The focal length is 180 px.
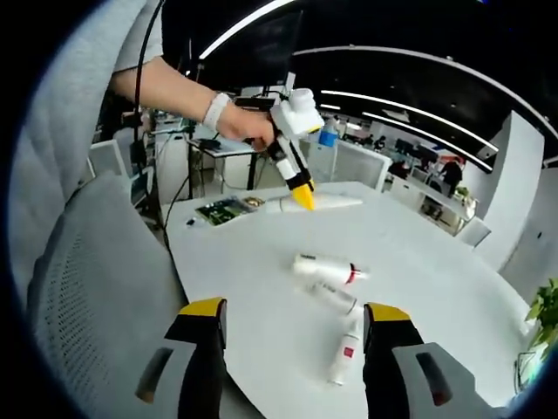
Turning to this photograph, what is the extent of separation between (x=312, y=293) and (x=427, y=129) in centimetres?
556.5

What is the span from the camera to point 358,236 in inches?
21.48

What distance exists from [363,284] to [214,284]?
304 mm

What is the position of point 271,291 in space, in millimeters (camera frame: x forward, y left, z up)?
(309, 34, -130)

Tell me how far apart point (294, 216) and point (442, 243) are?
0.72m

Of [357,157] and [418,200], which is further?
[418,200]

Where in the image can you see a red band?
[352, 274]

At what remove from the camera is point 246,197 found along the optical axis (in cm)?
61.9

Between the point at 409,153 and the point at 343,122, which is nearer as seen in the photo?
the point at 409,153

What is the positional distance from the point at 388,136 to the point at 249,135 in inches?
210.08

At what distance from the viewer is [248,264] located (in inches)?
13.98

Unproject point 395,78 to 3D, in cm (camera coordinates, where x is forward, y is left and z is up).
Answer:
(254.1, -216.7, 290.0)

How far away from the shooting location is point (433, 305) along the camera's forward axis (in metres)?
0.32

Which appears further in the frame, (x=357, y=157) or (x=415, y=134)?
(x=415, y=134)

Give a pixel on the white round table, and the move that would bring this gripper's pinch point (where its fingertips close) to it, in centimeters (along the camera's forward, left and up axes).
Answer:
(253, 262), offset (23.7, 8.8, -3.4)

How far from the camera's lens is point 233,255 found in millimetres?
368

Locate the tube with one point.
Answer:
(330, 204)

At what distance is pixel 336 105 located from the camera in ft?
14.90

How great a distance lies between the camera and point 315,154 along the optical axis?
10.107ft

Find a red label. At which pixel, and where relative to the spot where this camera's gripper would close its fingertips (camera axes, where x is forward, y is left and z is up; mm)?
[347, 353], offset (70, -67, -131)

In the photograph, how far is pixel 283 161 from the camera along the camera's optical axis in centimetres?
26.6
